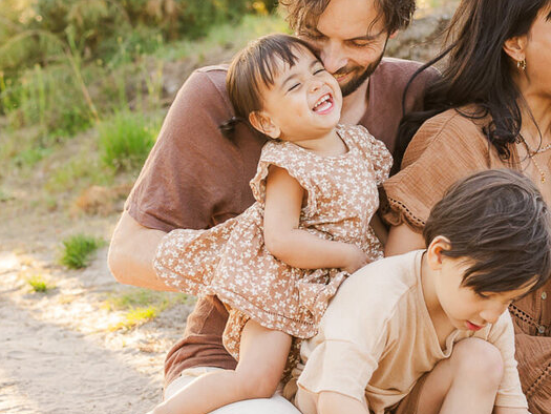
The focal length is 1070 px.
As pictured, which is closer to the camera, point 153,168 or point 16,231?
point 153,168

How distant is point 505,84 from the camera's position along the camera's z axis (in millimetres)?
3107

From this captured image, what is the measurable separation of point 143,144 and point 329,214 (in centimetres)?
415

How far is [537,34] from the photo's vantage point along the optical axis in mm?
2997

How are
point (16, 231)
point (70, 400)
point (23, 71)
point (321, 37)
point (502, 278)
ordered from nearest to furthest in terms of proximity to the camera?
point (502, 278), point (321, 37), point (70, 400), point (16, 231), point (23, 71)

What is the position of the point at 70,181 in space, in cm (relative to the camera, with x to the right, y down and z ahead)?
(-134, -17, 710)

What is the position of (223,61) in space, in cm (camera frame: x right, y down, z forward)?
(-38, -105, 773)

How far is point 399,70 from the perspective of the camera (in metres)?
3.23

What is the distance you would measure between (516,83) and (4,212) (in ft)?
14.8

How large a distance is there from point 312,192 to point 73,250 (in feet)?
10.4

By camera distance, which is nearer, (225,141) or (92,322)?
(225,141)

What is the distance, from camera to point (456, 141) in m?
2.97

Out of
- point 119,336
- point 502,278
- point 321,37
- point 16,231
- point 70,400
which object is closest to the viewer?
point 502,278

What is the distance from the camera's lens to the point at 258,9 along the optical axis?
8768mm

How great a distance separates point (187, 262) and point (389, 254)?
0.55m

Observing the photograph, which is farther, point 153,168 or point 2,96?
point 2,96

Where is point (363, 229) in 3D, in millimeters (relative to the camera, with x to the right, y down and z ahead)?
(235, 60, 2840)

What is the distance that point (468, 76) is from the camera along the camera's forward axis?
3.06 metres

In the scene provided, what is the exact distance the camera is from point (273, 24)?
8.18 meters

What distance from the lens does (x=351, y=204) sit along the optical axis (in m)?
2.78

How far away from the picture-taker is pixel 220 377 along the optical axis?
9.11 feet

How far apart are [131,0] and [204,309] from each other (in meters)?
5.61

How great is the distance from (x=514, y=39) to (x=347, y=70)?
0.51m
